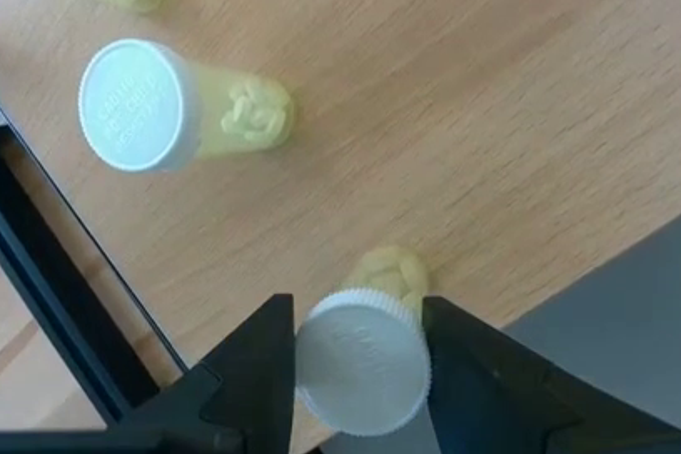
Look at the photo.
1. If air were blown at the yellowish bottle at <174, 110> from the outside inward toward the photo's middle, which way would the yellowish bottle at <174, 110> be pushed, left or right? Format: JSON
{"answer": "right"}
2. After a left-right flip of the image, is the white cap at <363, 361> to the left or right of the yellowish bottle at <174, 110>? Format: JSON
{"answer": "left"}
